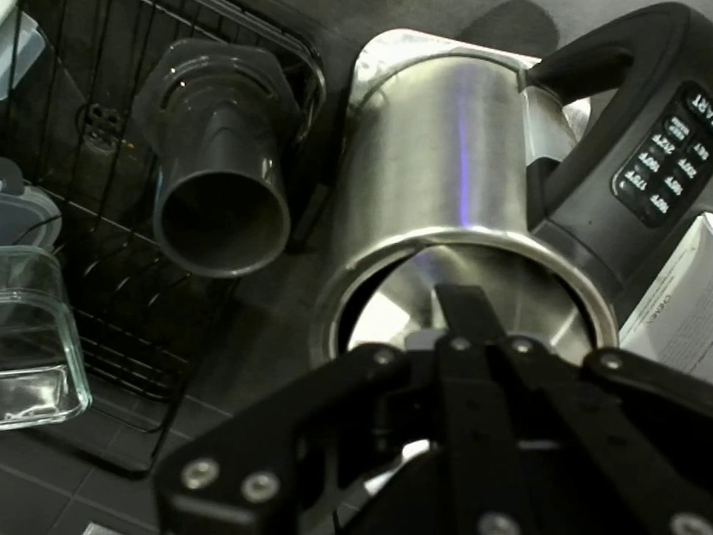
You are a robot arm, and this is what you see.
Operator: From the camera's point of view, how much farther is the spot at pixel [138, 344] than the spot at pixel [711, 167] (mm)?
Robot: 323
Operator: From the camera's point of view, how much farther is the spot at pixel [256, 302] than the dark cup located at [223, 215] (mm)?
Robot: 211
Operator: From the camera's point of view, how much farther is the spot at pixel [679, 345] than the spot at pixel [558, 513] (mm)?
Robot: 311
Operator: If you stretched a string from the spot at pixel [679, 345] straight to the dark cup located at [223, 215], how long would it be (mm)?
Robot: 332
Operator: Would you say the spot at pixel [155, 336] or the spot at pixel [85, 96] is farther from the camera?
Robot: spot at pixel [155, 336]
